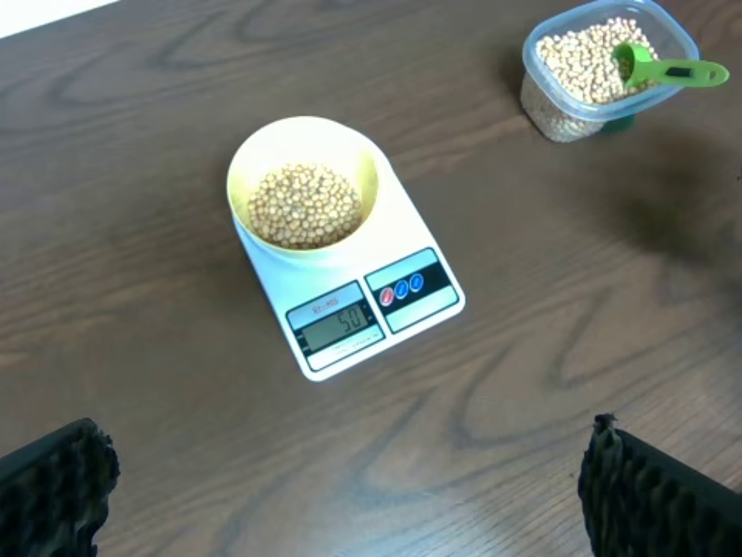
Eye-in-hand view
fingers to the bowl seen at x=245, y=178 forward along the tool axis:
12.9 inches.
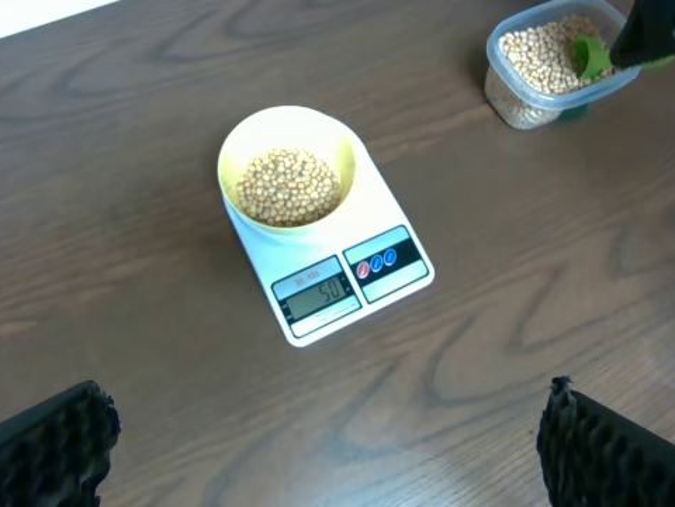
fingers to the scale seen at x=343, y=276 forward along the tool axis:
11.8 inches.
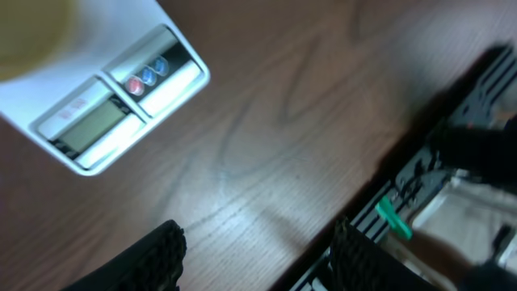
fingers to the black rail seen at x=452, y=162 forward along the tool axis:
9.1 inches.
